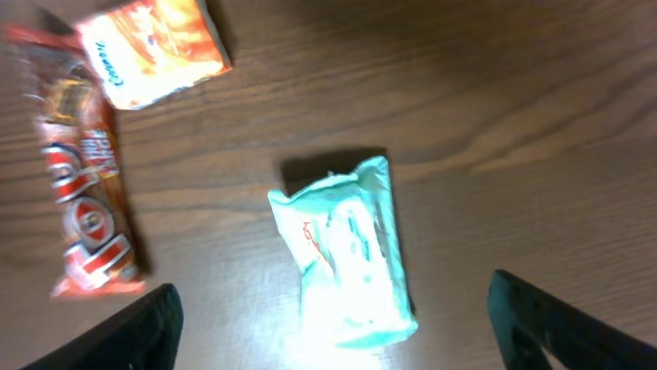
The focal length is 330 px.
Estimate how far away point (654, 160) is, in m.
0.227
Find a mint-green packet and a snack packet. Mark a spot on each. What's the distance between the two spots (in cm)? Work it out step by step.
Mint-green packet: at (336, 217), depth ≈ 19.6 cm
Snack packet: at (74, 124), depth ≈ 20.1 cm
Difference across the image ≈ 16.8 cm
Depth difference = 20.1 - 19.6 = 0.5 cm
Straight-line distance = sqrt(difference across the image^2 + depth difference^2) = sqrt(16.8^2 + 0.5^2) = 16.8 cm
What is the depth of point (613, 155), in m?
0.227
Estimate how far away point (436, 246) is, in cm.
23.7
